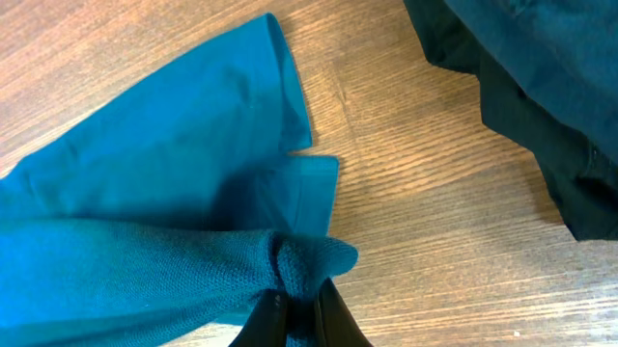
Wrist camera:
Depth ordering question: pixel (78, 155) in front of pixel (589, 269) relative to the camera?
no

How far do you reckon pixel (350, 273) is from pixel (225, 28) (centimetres)? Just the number.
20.1

camera to pixel (236, 119) longer than camera to pixel (519, 207)?
yes

Which is more close to camera, pixel (350, 273) or pixel (225, 28)?
pixel (350, 273)

Now find how far pixel (519, 207) is from pixel (236, 119). (Unit: centimetres) Just the number.
19.0

How far from the camera would you say pixel (358, 260) is (centimetres)? Just the number.
20.4

